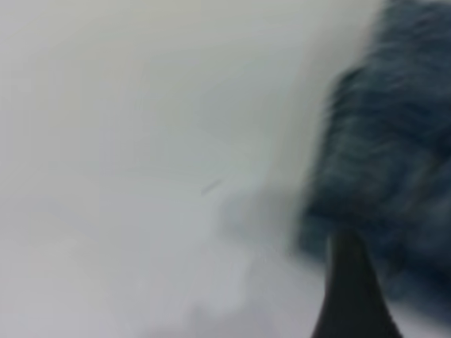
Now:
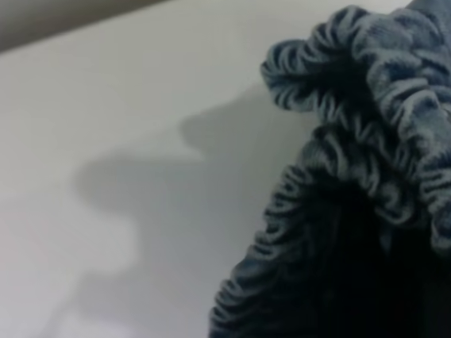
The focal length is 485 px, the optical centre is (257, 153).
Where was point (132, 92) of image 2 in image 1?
out of view
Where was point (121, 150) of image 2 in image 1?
[307, 42]
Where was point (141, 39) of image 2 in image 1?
out of view
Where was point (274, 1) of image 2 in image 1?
out of view
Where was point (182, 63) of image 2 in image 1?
out of view
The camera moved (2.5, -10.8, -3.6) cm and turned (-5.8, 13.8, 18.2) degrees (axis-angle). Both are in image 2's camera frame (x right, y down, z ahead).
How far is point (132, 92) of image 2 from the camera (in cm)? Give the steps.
Same point in image 1: out of view, so can't triangulate
Estimated depth ~ 39.0 cm
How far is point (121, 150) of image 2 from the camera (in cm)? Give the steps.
Same point in image 1: (307, 42)
Lens distortion: small
With the camera's turn undone = (307, 42) rotated by (5.8, -13.8, -18.2) degrees = (144, -4)
Parallax in y = -4 - 150 = -154 px
Pixels from centre = -4 - 153 = -157 px
Depth = (focal length * move down - pixels from centre * move ahead) / parallax = (485 * (-10.8) - (-157) * (-3.6)) / (-154) = (-5238 - 565.2) / (-154) = -5803.2 / (-154) = 37.7 cm
